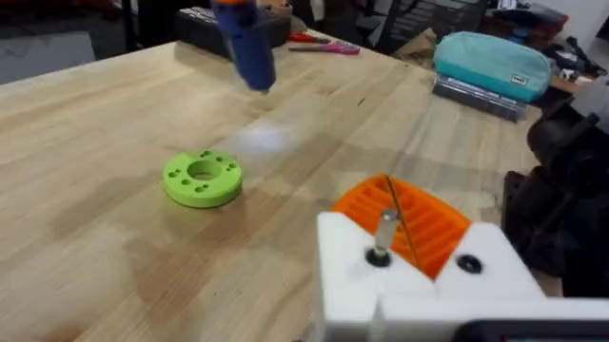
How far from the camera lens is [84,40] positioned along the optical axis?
4.489 ft

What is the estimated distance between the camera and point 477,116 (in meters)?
0.728

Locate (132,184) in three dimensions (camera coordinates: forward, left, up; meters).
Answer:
(0.391, 0.191, -0.012)

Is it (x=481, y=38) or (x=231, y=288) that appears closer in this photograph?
(x=231, y=288)

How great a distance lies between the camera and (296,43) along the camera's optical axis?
0.882 m

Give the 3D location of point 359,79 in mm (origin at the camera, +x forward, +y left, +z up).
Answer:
(772, -128, 212)

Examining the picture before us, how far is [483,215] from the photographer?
46.2 cm

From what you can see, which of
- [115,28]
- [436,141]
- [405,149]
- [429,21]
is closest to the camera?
[405,149]

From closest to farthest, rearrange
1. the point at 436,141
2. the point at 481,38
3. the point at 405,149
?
the point at 405,149 → the point at 436,141 → the point at 481,38

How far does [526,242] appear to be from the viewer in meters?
0.408

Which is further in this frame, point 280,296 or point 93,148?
point 93,148

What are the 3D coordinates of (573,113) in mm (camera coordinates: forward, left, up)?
(369, -289, 65)

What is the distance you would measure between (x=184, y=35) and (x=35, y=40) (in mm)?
888

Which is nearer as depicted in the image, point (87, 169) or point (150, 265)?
point (150, 265)

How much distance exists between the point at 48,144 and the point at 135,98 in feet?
0.503

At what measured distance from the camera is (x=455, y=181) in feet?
1.692

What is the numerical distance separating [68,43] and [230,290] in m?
1.449

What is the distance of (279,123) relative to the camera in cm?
56.0

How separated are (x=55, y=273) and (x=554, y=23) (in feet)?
7.096

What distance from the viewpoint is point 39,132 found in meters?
0.434

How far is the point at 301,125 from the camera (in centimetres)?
56.4

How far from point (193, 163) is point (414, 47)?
143.0 centimetres

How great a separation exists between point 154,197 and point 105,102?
0.752ft
